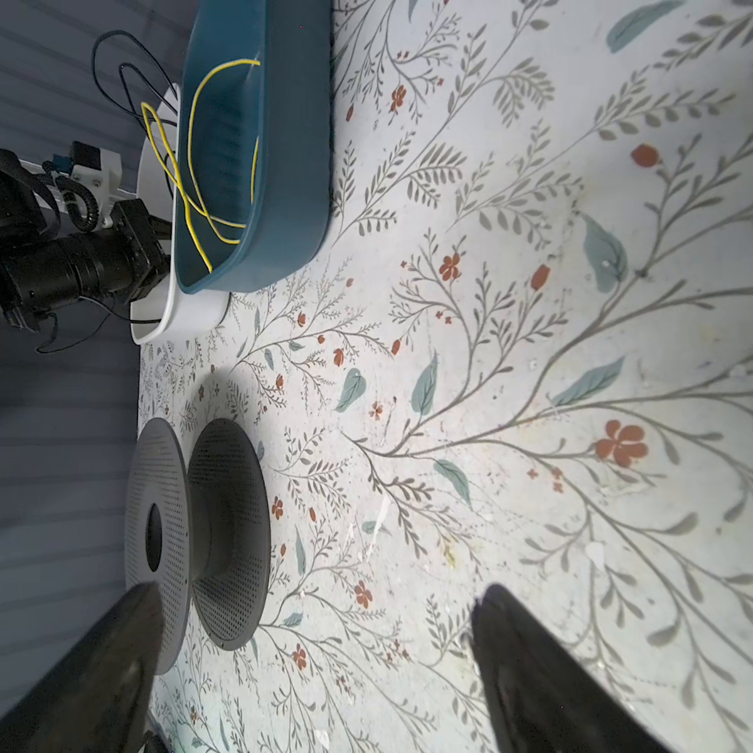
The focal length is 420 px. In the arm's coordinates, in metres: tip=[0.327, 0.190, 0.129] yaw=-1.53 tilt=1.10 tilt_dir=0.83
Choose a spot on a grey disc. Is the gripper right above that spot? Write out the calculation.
Grey disc: at (225, 469)
Where the gripper would land: (564, 546)
Gap right in the picture: about -0.311 m
Gap up in the picture: about 0.025 m
Picture right, in the arm's axes = (cos(yaw), sin(yaw)) = (cos(-1.53), sin(-1.53)) = (0.041, -0.999)
Picture up, in the arm's axes = (-sin(yaw), cos(yaw)) = (0.999, 0.041)
Move = gap right * picture right + gap up * picture up = -0.311 * (0.041, -0.999) + 0.025 * (0.999, 0.041) = (0.012, 0.312) m
Target = tip + move = (0.327, 0.190) + (0.012, 0.312) = (0.339, 0.502) m
Length of the move = sqrt(0.012^2 + 0.312^2) = 0.312 m
Lined up (within 0.02 m)? 0.312 >= 0.02, so no
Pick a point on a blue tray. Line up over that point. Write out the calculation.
Blue tray: at (272, 100)
Where the gripper would land: (564, 546)
Gap right in the picture: about -0.114 m
Gap up in the picture: about 0.235 m
Picture right, in the arm's axes = (cos(yaw), sin(yaw)) = (cos(-1.53), sin(-1.53)) = (0.041, -0.999)
Picture up, in the arm's axes = (-sin(yaw), cos(yaw)) = (0.999, 0.041)
Move = gap right * picture right + gap up * picture up = -0.114 * (0.041, -0.999) + 0.235 * (0.999, 0.041) = (0.230, 0.124) m
Target = tip + move = (0.327, 0.190) + (0.230, 0.124) = (0.557, 0.314) m
Length of the move = sqrt(0.230^2 + 0.124^2) = 0.261 m
Lined up before the move (within 0.02 m)? 0.261 >= 0.02, so no
